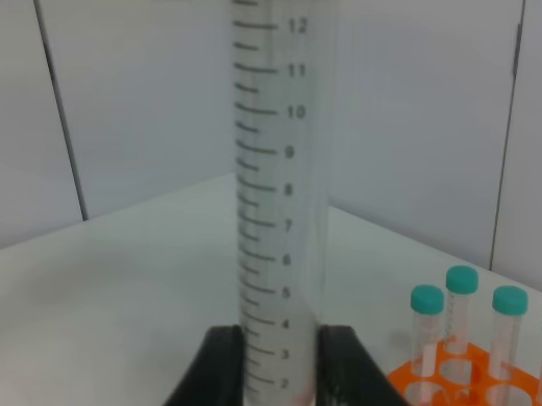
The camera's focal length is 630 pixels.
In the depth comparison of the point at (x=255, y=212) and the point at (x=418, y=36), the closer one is the point at (x=255, y=212).
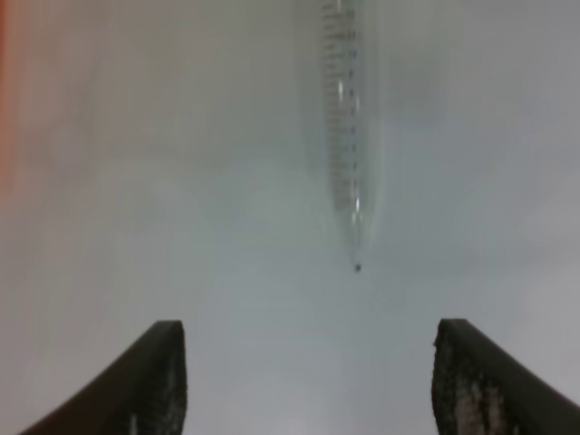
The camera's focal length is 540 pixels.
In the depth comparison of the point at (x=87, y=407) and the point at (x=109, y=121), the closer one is the point at (x=87, y=407).
